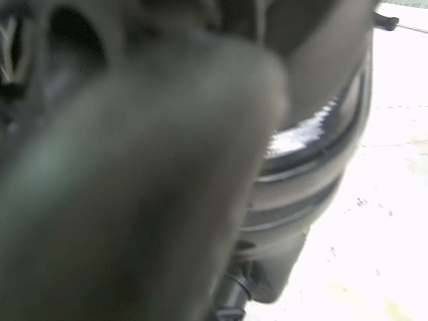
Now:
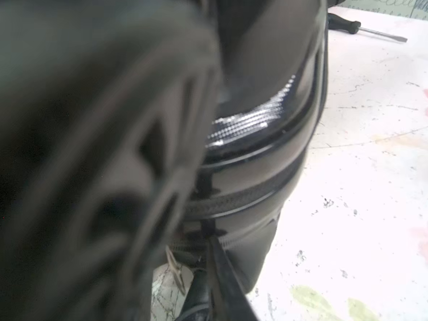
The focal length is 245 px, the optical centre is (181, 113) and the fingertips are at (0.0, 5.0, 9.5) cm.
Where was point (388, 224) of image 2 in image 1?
[426, 227]
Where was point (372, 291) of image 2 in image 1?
[409, 292]
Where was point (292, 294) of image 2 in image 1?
[322, 288]
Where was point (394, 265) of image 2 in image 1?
out of view
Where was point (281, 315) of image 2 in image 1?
[312, 306]
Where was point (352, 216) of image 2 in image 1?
[387, 217]
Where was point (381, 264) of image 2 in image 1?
[418, 266]
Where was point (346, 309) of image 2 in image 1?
[380, 307]
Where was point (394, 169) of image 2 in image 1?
out of view
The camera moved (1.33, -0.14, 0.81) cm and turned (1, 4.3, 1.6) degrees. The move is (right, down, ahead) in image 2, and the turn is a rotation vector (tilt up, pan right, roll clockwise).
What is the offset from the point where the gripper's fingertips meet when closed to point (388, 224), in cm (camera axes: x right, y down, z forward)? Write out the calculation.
In image 1: (426, 227)
Lens distortion: small
Corrected for the turn = (426, 227) rotated by (-1, -4.3, -1.6) degrees = (396, 218)
Parallax in x = 396 - 388 = 8 px, too small to triangulate
Estimated depth ~ 18.9 cm
Right of the camera ~ 16.1 cm
Down from the camera ~ 8.0 cm
Offset = (right, down, depth) - fingertips = (16.1, 8.0, 18.9) - (0.0, 5.0, 9.5) = (16.1, 3.0, 9.4) cm
If I closed now, would that point be between the fingertips? no
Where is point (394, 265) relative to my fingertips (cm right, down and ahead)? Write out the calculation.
In image 1: out of view, so can't triangulate
Estimated depth ~ 16.7 cm
Right of the camera ~ 14.6 cm
Down from the camera ~ 9.7 cm
Offset = (right, down, depth) - fingertips = (14.6, 9.7, 16.7) - (0.0, 5.0, 9.5) = (14.6, 4.7, 7.2) cm
If I closed now, would that point be between the fingertips? no
